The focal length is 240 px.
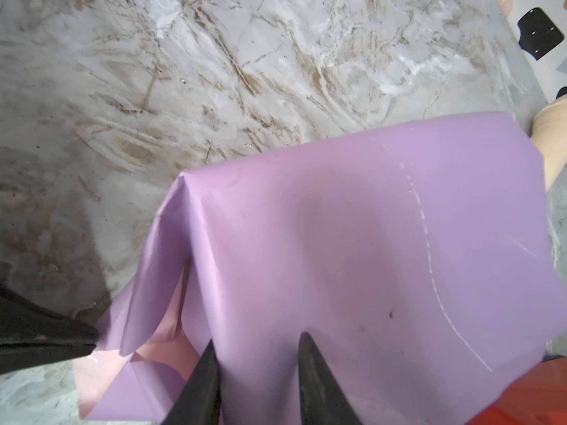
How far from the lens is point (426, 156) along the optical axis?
0.124 metres

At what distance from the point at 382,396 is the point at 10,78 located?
10.19 inches

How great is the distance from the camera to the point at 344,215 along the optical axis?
4.05 inches

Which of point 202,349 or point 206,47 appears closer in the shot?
point 202,349

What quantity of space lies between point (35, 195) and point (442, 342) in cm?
23.0

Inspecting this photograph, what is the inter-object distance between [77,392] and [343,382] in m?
0.138

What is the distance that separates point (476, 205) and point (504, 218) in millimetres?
21

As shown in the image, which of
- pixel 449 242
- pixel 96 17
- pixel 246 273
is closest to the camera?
pixel 246 273

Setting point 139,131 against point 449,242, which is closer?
point 449,242

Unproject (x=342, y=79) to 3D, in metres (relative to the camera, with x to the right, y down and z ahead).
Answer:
(0.052, -0.114, 0.224)

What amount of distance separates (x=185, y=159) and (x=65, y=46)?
10.3cm

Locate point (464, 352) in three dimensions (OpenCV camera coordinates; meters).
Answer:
(0.087, 0.063, 0.126)

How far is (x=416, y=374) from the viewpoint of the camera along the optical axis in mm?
114

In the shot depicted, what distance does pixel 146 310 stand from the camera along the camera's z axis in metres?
0.102

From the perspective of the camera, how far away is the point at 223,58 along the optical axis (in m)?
0.184

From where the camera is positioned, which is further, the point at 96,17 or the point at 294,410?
the point at 96,17

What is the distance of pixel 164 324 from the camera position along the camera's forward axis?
0.120 meters

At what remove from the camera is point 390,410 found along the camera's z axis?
0.356 feet

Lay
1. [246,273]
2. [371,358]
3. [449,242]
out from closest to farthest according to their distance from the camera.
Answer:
[246,273] < [371,358] < [449,242]

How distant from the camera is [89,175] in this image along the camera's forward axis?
14.0cm

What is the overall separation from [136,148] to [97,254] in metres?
0.068

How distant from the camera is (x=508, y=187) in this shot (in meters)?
0.144

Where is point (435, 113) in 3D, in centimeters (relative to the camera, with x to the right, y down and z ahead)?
(15.4, -9.5, 26.1)
